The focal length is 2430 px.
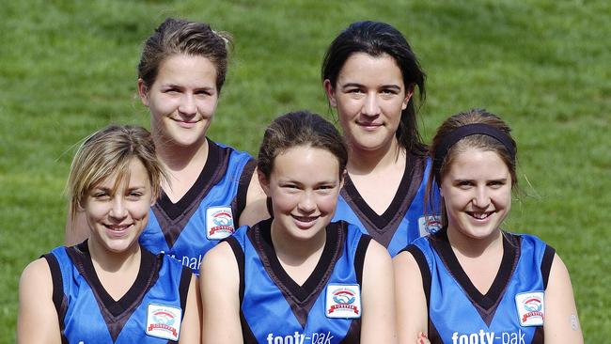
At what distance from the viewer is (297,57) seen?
24.1 metres

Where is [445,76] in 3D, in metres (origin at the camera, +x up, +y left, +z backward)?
(0.93, -1.36, -23.73)

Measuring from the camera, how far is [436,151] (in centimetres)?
1029

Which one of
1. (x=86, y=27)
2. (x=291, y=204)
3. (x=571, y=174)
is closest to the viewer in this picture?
(x=291, y=204)

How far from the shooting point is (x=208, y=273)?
9539mm

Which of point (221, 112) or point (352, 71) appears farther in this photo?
point (221, 112)

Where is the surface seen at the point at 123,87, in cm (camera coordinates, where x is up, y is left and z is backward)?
(79, 171, -2283)

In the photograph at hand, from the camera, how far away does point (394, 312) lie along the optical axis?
31.7 ft

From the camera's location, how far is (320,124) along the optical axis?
32.3 ft

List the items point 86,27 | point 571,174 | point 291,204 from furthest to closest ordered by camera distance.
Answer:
point 86,27 > point 571,174 > point 291,204

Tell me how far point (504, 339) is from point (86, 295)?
1686mm

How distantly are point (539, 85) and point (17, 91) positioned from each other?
16.8 feet

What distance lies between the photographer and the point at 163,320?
9687mm

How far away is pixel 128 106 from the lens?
72.7ft

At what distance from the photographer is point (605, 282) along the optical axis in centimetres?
1661

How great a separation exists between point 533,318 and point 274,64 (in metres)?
14.2

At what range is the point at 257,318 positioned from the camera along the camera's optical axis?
9617 mm

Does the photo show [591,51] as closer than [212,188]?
No

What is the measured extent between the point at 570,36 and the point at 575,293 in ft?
31.4

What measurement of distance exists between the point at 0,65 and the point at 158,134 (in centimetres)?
1282

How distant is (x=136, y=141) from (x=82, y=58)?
46.1 feet

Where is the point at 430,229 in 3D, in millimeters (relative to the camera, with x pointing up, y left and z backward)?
(-253, -544, -10641)

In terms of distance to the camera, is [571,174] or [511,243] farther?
[571,174]
